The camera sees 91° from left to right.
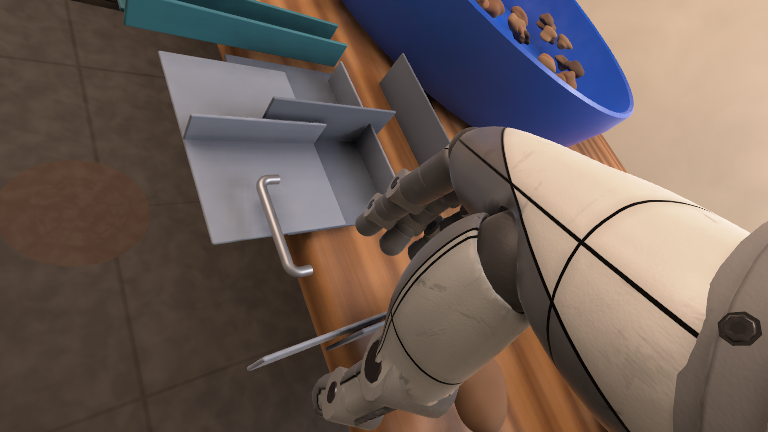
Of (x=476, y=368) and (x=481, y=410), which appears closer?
(x=476, y=368)

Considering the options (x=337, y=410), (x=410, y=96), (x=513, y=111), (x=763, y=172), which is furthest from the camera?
(x=763, y=172)

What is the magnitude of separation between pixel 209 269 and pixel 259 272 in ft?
0.43

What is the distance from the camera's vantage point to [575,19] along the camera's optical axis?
3.133 ft

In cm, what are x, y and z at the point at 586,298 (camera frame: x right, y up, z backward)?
(3.2, -1.3, -6.0)

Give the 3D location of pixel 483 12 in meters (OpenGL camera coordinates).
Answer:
(0.118, 0.242, -0.449)

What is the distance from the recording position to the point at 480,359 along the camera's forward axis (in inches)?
3.63

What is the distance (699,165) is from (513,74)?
160.3cm

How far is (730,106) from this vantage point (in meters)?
1.50

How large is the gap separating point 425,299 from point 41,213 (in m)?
1.07

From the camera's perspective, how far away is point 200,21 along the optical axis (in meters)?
0.35

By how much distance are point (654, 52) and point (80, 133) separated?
215.3 centimetres

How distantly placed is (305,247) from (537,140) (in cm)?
26.0

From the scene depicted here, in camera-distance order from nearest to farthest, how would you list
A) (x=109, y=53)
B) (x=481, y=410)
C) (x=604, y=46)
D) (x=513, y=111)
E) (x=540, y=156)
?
1. (x=540, y=156)
2. (x=481, y=410)
3. (x=513, y=111)
4. (x=604, y=46)
5. (x=109, y=53)

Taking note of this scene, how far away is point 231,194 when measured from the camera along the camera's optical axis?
0.976 ft

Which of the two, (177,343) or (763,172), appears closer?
(177,343)

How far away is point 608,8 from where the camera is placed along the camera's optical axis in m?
1.78

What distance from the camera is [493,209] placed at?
94mm

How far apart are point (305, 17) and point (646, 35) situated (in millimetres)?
1870

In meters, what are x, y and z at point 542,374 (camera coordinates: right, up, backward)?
(0.175, -0.175, -0.415)

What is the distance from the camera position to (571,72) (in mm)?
674

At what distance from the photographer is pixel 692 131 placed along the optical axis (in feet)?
5.24

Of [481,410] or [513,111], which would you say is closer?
[481,410]
